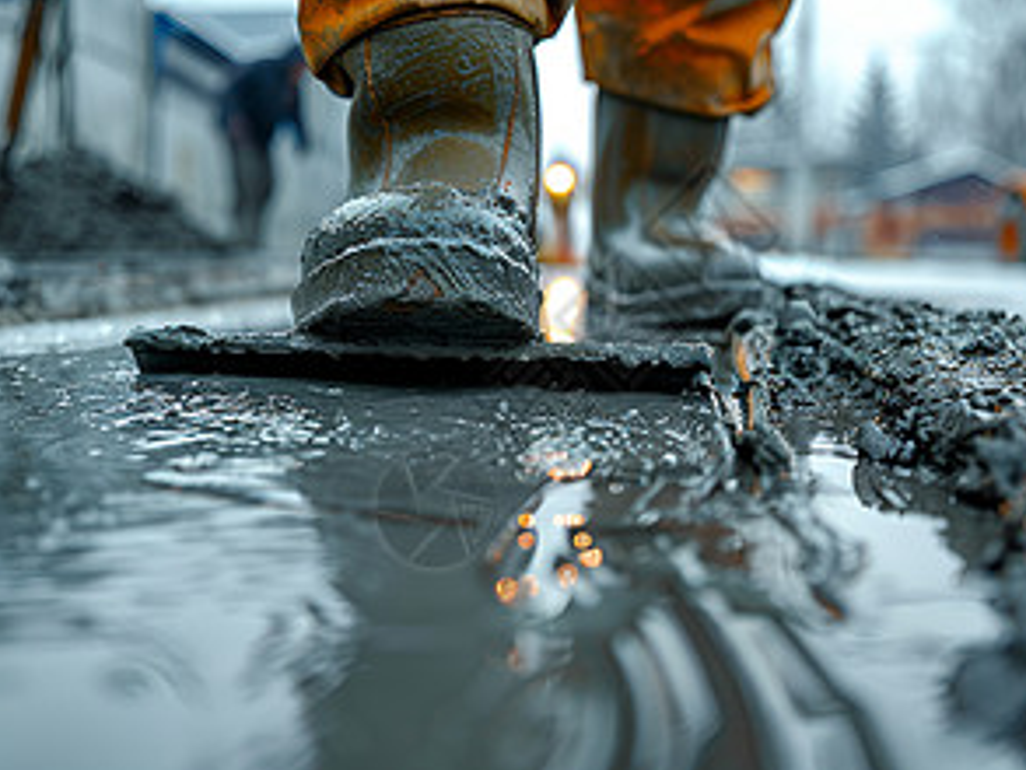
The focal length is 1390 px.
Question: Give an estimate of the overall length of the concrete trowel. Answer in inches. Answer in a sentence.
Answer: Measured end to end, the concrete trowel is approximately 10.9 inches.

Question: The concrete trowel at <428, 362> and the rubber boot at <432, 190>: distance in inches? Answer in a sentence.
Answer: The segment joining the concrete trowel at <428, 362> and the rubber boot at <432, 190> has a length of 3.2 inches.

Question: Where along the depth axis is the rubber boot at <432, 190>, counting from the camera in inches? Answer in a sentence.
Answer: The rubber boot at <432, 190> is at a depth of 26.0 inches.

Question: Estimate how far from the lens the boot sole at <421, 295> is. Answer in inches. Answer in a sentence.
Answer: In camera coordinates, the boot sole at <421, 295> has a depth of 25.2 inches.

